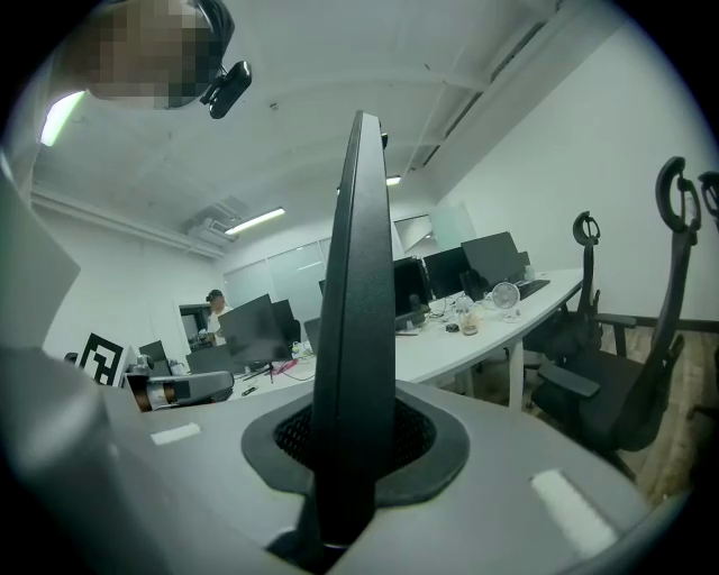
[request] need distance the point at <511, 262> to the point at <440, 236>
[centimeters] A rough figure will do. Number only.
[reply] 272
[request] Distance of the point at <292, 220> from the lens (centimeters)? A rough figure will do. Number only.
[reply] 352
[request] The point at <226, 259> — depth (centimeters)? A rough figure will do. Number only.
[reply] 337
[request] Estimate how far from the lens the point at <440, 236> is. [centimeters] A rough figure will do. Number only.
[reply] 358
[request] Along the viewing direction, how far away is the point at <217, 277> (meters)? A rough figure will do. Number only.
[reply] 3.33
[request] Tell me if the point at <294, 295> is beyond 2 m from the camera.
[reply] Yep
